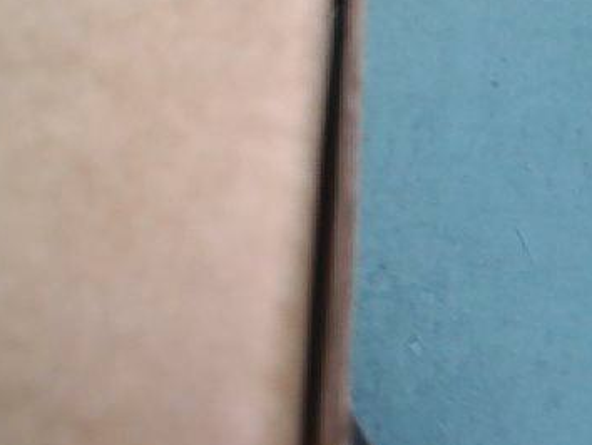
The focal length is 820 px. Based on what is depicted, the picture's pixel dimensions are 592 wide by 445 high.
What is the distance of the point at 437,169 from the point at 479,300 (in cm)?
4.4

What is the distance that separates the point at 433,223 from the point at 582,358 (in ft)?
0.195

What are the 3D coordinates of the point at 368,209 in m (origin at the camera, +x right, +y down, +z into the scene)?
(0.023, -0.004, 0.262)

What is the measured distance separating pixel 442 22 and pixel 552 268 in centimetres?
9.1

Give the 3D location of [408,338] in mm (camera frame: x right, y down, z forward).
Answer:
(34, 35, 249)

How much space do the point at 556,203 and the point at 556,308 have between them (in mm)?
34

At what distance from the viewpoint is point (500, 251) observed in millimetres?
258

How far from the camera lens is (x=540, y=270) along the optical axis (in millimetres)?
256

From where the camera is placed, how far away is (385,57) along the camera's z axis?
0.916 feet

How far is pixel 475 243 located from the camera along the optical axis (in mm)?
259

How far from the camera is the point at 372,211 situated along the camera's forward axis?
26.1 cm

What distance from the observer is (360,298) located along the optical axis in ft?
0.828

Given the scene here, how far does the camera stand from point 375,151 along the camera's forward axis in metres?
0.268

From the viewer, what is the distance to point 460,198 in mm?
263

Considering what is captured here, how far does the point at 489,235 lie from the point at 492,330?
0.030m

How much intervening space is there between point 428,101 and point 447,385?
93 millimetres

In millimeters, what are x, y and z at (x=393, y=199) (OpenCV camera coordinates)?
(31, -7, 263)

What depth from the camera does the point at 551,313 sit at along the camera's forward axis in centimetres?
25.2
